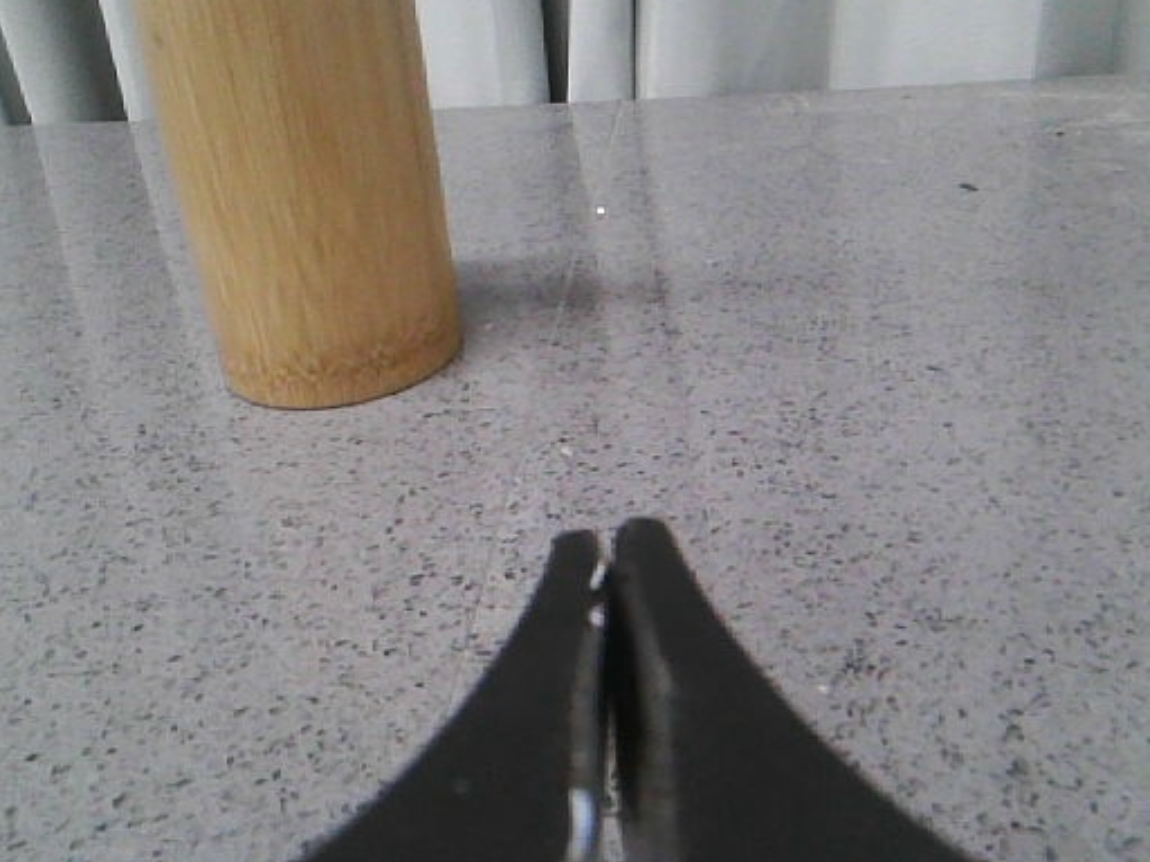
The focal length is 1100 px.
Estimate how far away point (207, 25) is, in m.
0.29
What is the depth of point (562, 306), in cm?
39.9
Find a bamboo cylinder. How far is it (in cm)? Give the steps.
Location: (299, 169)
Edges: (181, 195), (434, 155)
Size in the image = sqrt((434 - 181)^2 + (195 - 155)^2) = 256 px
Actual size ≈ 7.3 cm
Distance = focal length * actual size / size in the image = 1100 * 7.3 / 256 = 31.4 cm
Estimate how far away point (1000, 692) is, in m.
0.22
